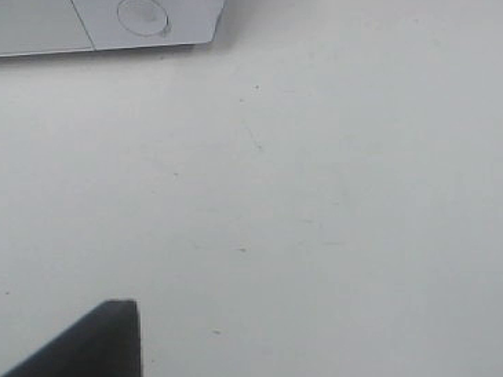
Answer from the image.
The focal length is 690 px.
Distance, please: fingertips to the round button at (141, 15).
A. 17.6 centimeters
B. 27.6 centimeters
C. 67.9 centimeters
D. 43.3 centimeters
D. 43.3 centimeters
